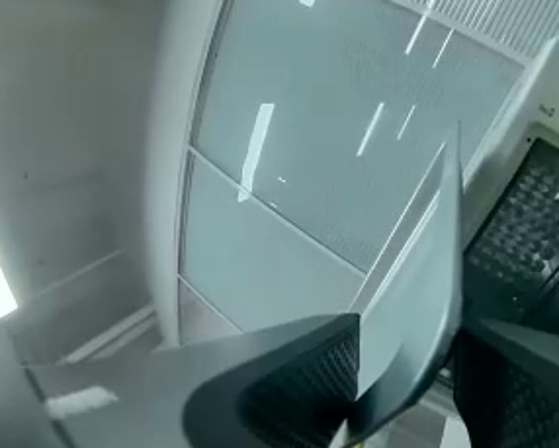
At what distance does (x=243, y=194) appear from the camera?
64.22 inches

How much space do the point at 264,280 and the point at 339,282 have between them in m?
0.518

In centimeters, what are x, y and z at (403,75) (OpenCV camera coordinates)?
(39.3, -51.0, 86.5)

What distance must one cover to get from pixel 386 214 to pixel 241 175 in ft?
2.615

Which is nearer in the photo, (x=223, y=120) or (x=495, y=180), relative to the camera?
(x=495, y=180)

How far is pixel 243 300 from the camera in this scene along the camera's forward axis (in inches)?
80.36

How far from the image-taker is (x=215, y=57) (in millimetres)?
1429

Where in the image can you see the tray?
(419, 288)

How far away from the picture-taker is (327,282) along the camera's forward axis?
1.491 metres

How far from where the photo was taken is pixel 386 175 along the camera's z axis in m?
1.059

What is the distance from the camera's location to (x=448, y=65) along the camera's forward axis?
75.0cm

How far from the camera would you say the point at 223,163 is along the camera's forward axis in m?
1.651

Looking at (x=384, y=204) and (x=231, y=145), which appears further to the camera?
(x=231, y=145)

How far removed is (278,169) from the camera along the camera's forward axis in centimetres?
140.6

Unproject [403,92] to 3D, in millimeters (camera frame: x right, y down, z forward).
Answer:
(402, -453, 890)

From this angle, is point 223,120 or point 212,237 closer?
point 223,120

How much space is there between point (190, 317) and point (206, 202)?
1.291 m

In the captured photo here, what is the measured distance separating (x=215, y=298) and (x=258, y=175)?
3.722 feet
